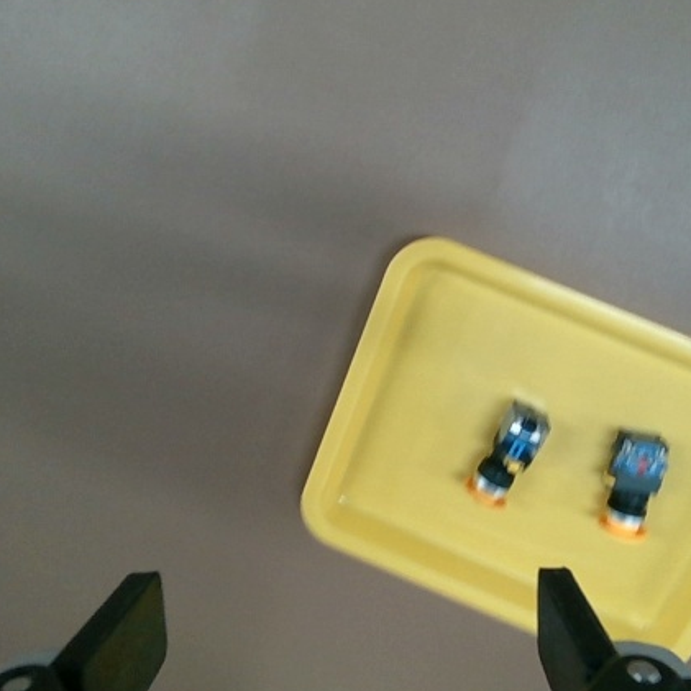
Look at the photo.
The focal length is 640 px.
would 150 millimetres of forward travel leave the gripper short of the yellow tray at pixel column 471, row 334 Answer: Yep
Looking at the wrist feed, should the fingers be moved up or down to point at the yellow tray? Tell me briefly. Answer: Up.
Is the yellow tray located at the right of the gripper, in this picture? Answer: Yep
